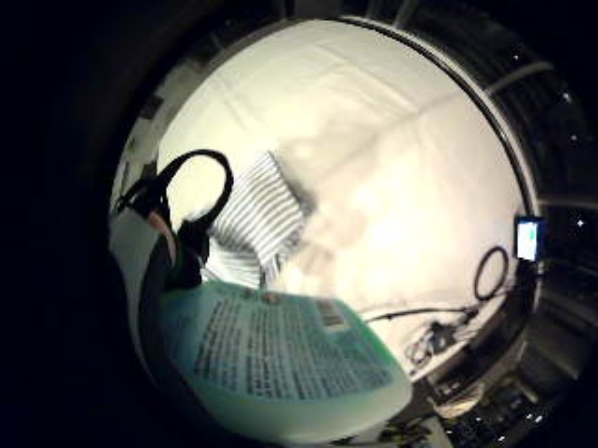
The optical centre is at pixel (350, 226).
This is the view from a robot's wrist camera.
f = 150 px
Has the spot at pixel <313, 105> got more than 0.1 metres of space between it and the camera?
Yes.
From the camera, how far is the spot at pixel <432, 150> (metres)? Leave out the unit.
0.245
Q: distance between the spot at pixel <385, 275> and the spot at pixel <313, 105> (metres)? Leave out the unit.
0.343
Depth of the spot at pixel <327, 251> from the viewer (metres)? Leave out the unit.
0.247
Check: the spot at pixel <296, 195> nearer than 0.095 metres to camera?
No.
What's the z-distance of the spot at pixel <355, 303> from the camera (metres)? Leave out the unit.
0.255
